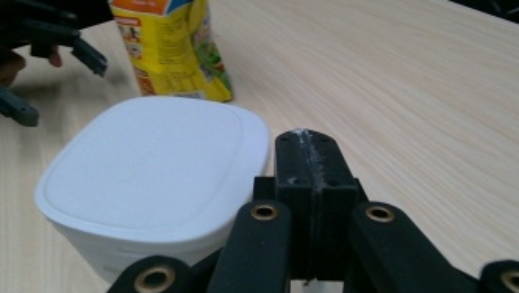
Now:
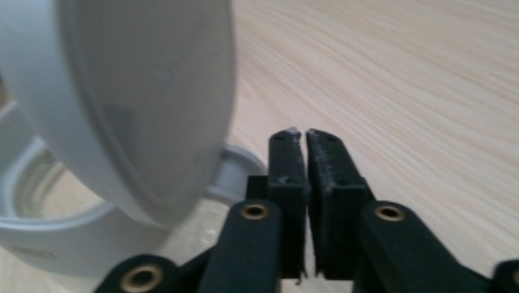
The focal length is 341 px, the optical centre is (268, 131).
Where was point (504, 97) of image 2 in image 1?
out of view
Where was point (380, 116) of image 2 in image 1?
[409, 160]
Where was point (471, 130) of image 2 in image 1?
[496, 181]
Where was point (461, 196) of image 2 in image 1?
[485, 245]
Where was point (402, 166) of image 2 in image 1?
[429, 211]
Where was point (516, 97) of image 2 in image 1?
out of view
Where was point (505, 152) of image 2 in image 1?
out of view
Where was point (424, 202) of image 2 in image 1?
[449, 247]
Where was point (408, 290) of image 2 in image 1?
on the gripper
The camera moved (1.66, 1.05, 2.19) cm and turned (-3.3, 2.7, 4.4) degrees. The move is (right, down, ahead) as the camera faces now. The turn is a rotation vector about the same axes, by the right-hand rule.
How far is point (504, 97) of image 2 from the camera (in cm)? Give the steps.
Match in image 1: out of view, so can't triangulate
Depth by eye ~ 25.7 cm
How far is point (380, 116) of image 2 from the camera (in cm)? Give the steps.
Match in image 1: (409, 160)
Lens distortion: small
Without the rotation = (409, 160) rotated by (3.3, -2.7, -4.4) degrees = (391, 130)
Disparity in y = 130 - 116 = 14 px
Pixels from centre = 130 - 131 = -1 px
Depth = (focal length * move down - pixels from centre * move ahead) / disparity = (341 * 1.05 - (-1) * 2.19) / 14 = (358.05 - (-2.19)) / 14 = 360.24 / 14 = 25.7 cm
